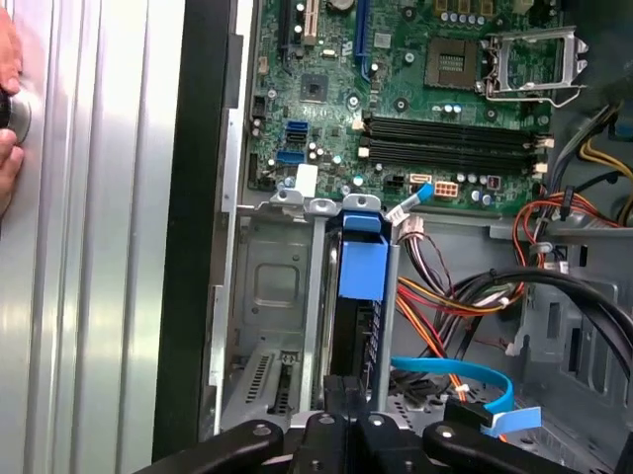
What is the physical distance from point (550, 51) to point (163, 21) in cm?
33.3

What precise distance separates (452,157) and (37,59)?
366 millimetres

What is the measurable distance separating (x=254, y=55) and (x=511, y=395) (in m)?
0.302

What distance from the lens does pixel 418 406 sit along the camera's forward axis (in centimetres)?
29.1

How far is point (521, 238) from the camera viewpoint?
13.04 inches

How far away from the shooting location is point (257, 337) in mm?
341

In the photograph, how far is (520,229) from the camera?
1.082 ft

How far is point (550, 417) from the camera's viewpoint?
0.958ft

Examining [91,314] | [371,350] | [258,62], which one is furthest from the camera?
[91,314]

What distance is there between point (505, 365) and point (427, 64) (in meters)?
0.271

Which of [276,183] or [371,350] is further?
[276,183]

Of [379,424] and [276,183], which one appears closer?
[379,424]

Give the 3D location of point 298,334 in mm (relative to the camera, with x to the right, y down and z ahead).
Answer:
(-16, 80, 341)

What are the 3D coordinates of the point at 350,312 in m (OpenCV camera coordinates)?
(0.016, 0.034, 0.188)

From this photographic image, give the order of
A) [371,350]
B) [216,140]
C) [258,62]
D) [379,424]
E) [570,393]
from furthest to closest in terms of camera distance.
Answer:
[258,62]
[570,393]
[371,350]
[216,140]
[379,424]

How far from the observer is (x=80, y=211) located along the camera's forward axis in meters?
0.341

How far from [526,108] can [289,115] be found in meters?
0.199

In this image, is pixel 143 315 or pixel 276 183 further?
pixel 143 315

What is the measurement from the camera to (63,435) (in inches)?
13.60

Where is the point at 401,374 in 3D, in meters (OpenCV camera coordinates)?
(0.060, 0.094, 0.276)

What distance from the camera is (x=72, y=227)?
13.44 inches

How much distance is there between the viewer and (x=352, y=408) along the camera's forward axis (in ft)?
0.417

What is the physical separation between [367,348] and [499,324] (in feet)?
0.694
